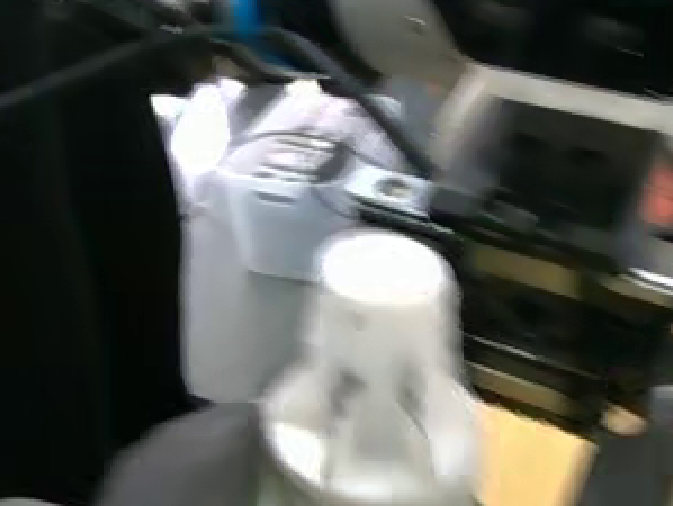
- Estimate the distance from the camera to the spot at pixel (579, 115). Tell me briefly.
- Roughly 160 millimetres.
- Camera distance of the white cap located at (381, 333)? Tell me briefly.
- 91 millimetres.
- The spot at pixel (494, 338) is how far from the white cap located at (381, 333)? Tell me briefly.
- Around 77 millimetres.
- distance camera the spot at pixel (361, 315)
Tell me briefly.
- Roughly 91 millimetres from the viewpoint.
- Could you work out the distance between the spot at pixel (361, 315) and the spot at pixel (286, 73)? Tell me briefly.
- 227 millimetres
- How far from the camera would you say the spot at pixel (286, 73) is? Tell me briefly.
- Around 307 millimetres.
- is the spot at pixel (494, 338) behind the spot at pixel (374, 502) depth-wise
Reply YES or NO.
- YES
- Please report the distance between the lens and the spot at pixel (671, 156). Tell me briefly.
- About 158 millimetres from the camera.
